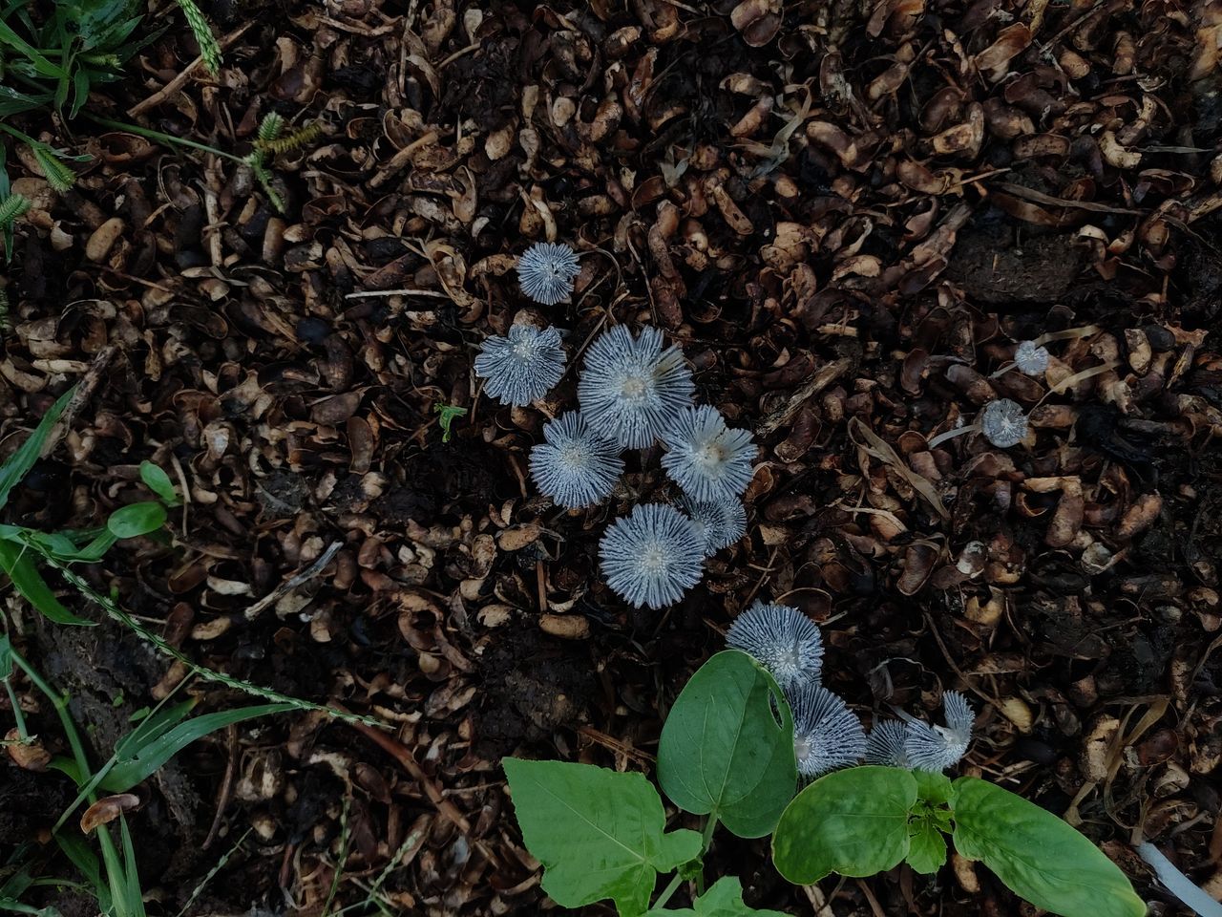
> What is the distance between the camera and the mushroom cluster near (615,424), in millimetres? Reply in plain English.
It's roughly 232 millimeters from the lens.
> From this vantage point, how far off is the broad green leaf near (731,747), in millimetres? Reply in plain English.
About 221 millimeters.
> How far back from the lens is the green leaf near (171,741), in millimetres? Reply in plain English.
Roughly 240 millimeters from the viewpoint.
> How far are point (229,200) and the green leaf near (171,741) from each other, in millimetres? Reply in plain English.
Roughly 134 millimeters in a straight line.
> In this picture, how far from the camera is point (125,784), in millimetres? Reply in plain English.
Its depth is about 244 millimeters.
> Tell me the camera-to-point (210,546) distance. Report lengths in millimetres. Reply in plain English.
About 257 millimeters.
